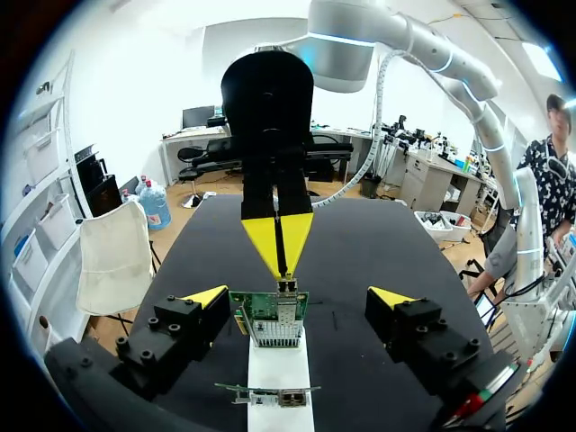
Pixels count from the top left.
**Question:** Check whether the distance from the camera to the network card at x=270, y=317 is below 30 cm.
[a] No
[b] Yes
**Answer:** [b]

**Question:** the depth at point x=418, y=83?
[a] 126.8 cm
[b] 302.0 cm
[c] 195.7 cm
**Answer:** [c]

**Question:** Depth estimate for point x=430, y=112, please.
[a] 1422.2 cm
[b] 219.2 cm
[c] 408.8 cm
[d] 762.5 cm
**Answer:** [b]

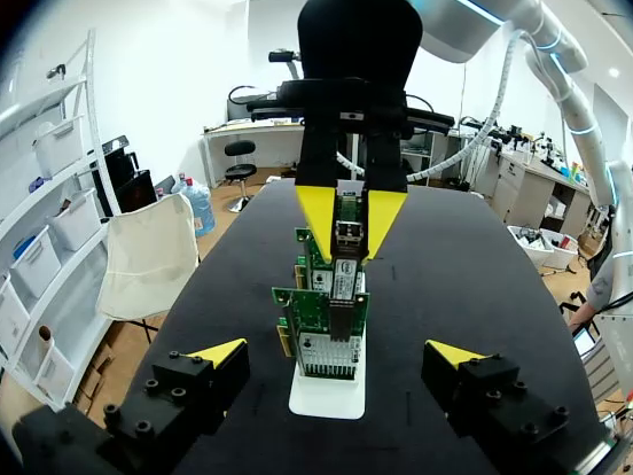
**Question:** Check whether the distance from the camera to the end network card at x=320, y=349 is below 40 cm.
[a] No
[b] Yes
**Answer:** [b]

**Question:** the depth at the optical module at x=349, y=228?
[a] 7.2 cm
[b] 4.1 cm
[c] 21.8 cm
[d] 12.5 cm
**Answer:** [d]

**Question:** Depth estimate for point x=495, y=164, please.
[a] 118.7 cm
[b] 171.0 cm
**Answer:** [b]

